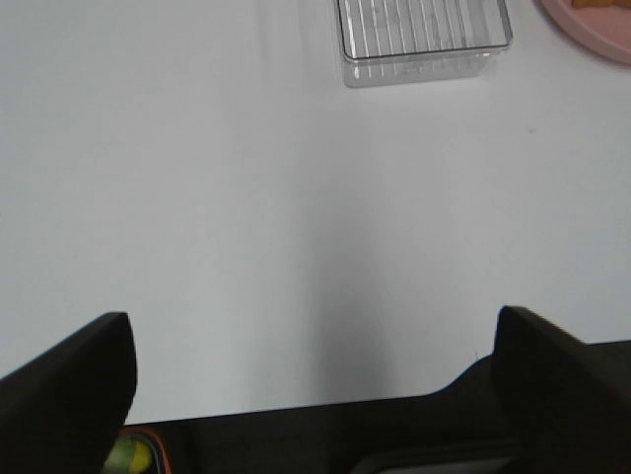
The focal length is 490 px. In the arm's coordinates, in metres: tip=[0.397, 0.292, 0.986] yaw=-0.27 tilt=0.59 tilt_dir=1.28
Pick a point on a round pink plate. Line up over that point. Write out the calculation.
Round pink plate: at (601, 29)
Where the gripper would land: (299, 333)
Gap right in the picture ~ 0.260 m
Gap up in the picture ~ 0.263 m
Picture right, in the arm's axes = (cos(yaw), sin(yaw)) = (cos(-0.27), sin(-0.27)) = (0.964, -0.267)
Picture up, in the arm's axes = (-sin(yaw), cos(yaw)) = (0.267, 0.964)
Move = gap right * picture right + gap up * picture up = 0.260 * (0.964, -0.267) + 0.263 * (0.267, 0.964) = (0.321, 0.184) m
Target = tip + move = (0.397, 0.292) + (0.321, 0.184) = (0.718, 0.476) m
Distance to move = sqrt(0.321**2 + 0.184**2) = 0.370 m
Lined up before moving (within 0.02 m)? 0.370 >= 0.02, so no
